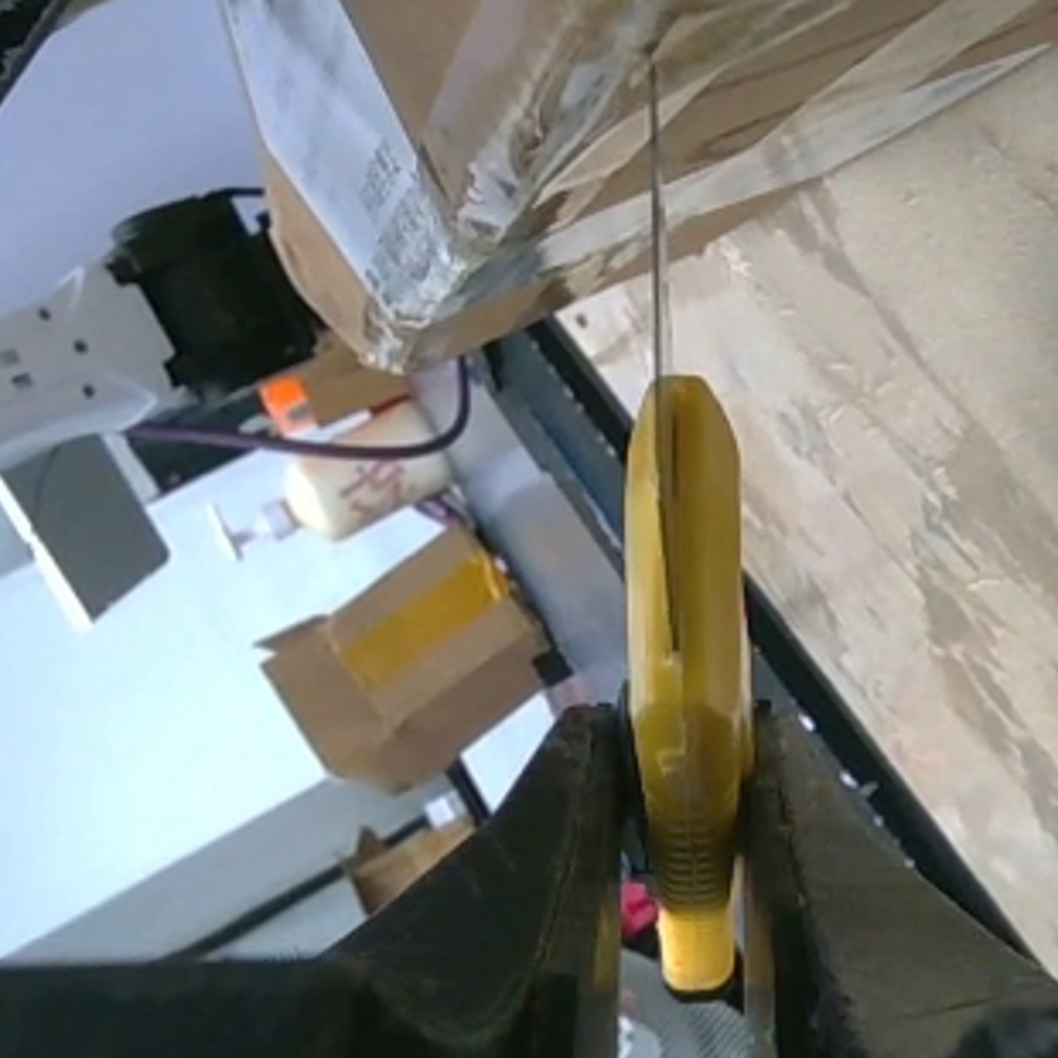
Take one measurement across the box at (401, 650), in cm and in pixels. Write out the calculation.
True span ≈ 15.2 cm
Opposite edges: (365, 591), (462, 748)
Span in pixels = sqrt((462 - 365)^2 + (748 - 591)^2) = 185 px
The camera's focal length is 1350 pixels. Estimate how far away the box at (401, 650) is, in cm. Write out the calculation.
Distance from the camera = focal length * true span / span in pixels = 1350 * 15.2 / 185 = 110.9 cm
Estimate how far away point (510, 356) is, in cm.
58.8
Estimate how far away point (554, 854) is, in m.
0.100
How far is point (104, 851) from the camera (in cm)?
245.9
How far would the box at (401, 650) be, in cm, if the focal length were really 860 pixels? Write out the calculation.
Distance from the camera = focal length * true span / span in pixels = 860 * 15.2 / 185 = 70.7 cm
